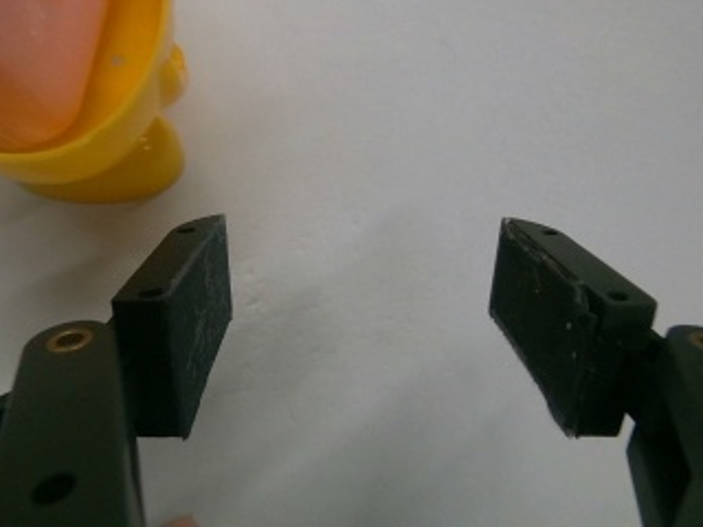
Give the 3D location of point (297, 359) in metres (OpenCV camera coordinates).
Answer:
(-0.015, 0.027, 0.132)

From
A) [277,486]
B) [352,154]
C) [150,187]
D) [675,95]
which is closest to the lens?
[277,486]

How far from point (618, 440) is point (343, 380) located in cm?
8.3

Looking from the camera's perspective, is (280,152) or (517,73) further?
(517,73)

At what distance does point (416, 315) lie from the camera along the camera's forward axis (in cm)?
14.5

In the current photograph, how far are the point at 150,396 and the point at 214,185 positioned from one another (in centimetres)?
8.7

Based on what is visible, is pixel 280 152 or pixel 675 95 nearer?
pixel 280 152

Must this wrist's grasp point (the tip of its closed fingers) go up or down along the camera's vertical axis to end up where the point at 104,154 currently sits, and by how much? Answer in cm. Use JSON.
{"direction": "up", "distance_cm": 1.9}

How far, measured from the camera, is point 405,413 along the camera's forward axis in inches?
5.20

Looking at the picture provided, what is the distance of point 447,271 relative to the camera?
0.153 metres

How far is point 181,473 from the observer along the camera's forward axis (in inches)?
4.53

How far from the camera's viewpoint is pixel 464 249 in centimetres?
15.8

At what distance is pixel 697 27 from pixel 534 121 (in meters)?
0.122

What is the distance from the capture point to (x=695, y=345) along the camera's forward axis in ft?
0.237

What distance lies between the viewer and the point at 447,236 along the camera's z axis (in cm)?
15.9

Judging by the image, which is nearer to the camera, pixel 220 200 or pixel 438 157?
pixel 220 200

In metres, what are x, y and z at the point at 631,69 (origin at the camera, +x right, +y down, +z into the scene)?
(0.123, -0.086, 0.214)

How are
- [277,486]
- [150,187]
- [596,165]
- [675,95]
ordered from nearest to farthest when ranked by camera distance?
1. [277,486]
2. [150,187]
3. [596,165]
4. [675,95]

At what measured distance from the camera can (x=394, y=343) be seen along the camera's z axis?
0.140m

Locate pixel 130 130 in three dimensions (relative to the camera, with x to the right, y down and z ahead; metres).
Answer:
(-0.048, -0.029, 0.101)

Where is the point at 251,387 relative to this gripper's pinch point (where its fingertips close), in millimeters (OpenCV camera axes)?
(-27, 38, 19)

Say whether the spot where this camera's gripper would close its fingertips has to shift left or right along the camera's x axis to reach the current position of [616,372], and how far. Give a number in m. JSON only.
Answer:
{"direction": "right", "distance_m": 0.042}

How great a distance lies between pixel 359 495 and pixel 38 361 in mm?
85

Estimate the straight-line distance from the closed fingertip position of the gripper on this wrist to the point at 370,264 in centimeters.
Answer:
4.1

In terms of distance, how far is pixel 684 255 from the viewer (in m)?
0.175

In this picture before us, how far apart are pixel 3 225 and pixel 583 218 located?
18.7 cm
